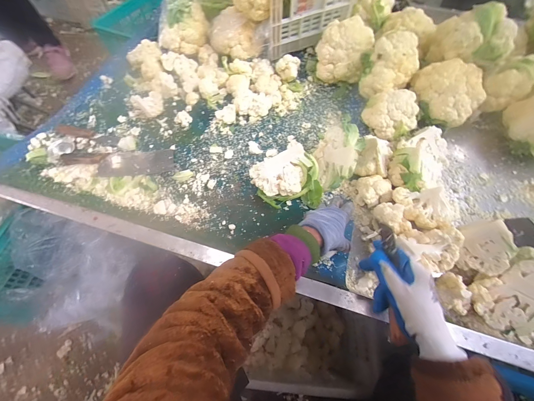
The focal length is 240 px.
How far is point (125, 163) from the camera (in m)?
0.593
